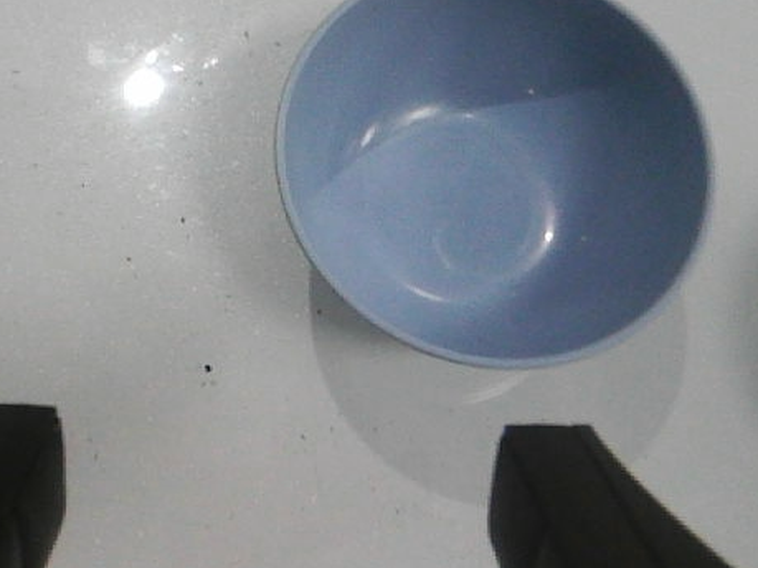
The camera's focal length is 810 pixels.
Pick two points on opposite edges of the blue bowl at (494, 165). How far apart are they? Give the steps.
Physical span ≈ 13.2 cm
Opposite edges: (295, 64), (687, 260)
Span in pixels = √((687 - 295)² + (260 - 64)²) = 438 px
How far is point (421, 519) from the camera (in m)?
0.274
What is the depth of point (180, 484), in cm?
27.5
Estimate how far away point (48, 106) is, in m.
0.311
